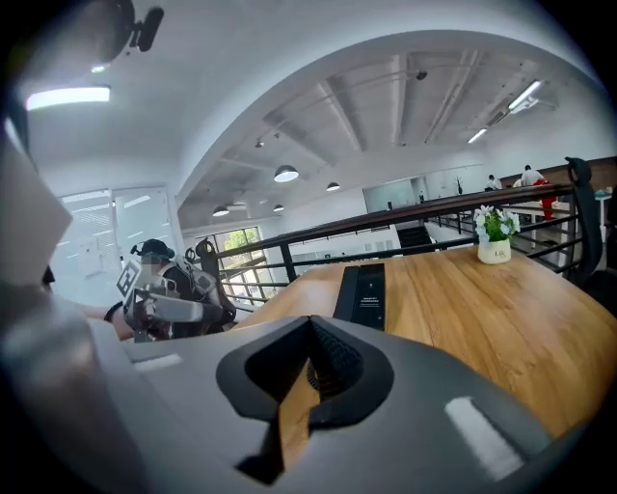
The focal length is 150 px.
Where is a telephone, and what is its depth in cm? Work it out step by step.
Location: (362, 291)
Opposite edges: (337, 297), (384, 297)
Size in pixels = 384 - 337 = 47 px
Physical size ≈ 11.6 cm
Depth = focal length * physical size / size in pixels = 150 * 11.6 / 47 = 37.0 cm
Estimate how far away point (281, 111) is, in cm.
237.1
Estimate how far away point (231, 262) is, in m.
5.859
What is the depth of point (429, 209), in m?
0.613
